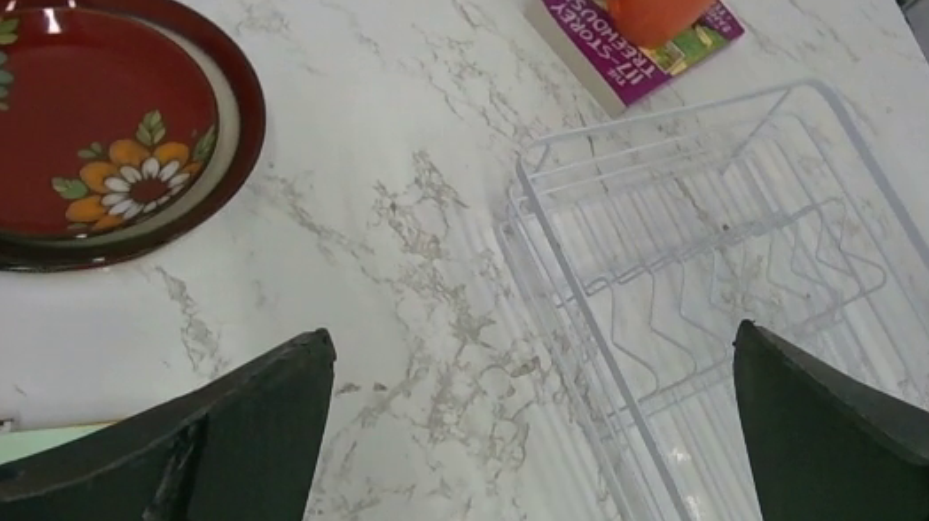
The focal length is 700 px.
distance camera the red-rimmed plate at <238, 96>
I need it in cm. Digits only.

44.6

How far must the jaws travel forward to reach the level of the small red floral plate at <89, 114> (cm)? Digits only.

24.3

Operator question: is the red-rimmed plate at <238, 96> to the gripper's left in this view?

Yes

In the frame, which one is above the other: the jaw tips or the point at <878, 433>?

The jaw tips

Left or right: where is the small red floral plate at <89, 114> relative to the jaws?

left

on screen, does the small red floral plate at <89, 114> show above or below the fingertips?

Above

